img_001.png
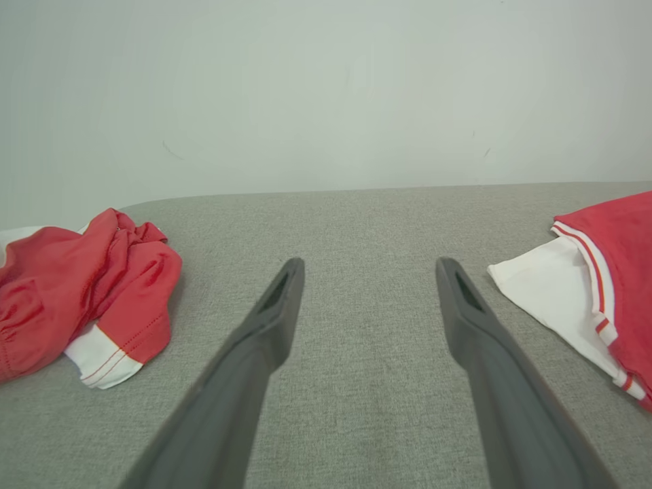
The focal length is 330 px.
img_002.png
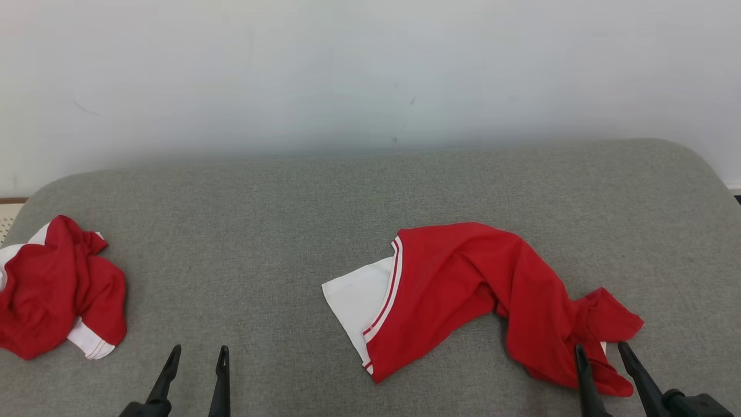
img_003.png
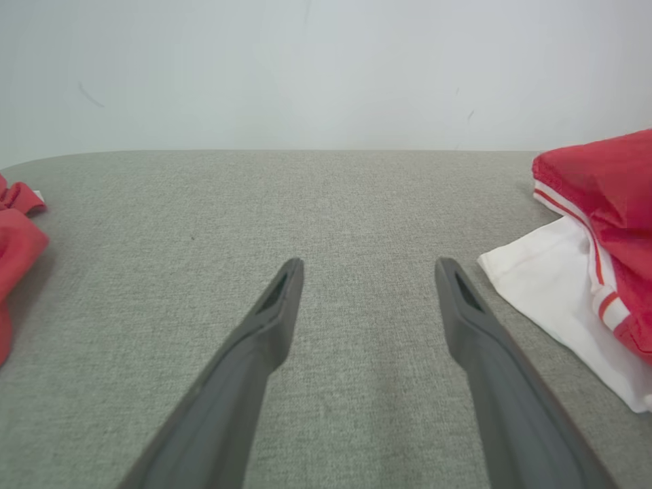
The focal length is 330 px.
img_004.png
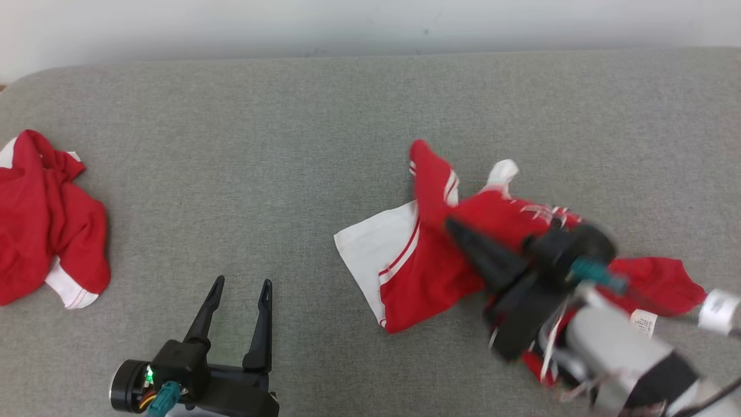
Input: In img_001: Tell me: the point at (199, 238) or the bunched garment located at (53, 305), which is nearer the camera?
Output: bunched garment located at (53, 305)
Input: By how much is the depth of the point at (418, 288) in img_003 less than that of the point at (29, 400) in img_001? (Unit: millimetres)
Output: 34
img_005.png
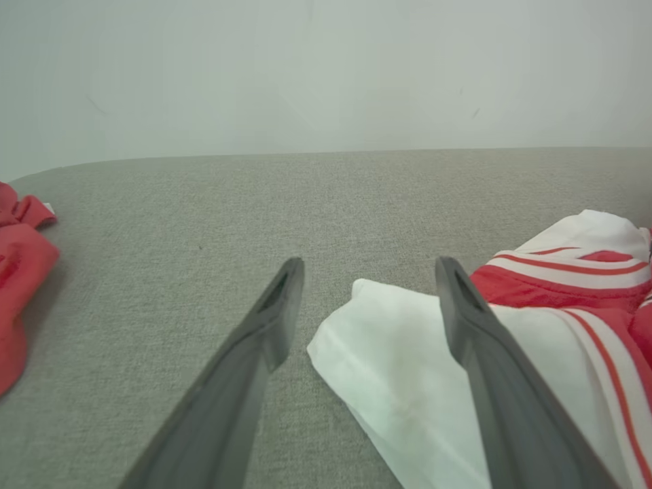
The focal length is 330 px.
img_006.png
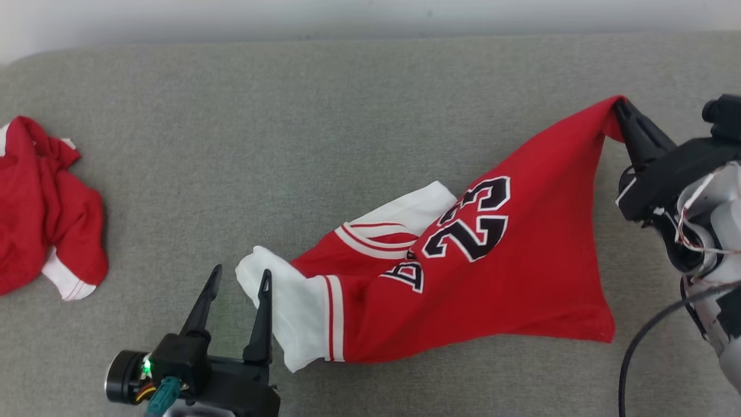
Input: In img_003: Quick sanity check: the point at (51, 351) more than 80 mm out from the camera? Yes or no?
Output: Yes.
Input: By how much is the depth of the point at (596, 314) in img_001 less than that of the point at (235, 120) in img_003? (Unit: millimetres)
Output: 296
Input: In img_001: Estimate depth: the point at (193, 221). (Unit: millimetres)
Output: 390
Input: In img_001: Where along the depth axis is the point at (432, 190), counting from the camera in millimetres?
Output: 425
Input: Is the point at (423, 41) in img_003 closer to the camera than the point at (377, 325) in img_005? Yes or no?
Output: No.
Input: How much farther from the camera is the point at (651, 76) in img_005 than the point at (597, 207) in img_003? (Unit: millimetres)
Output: 273
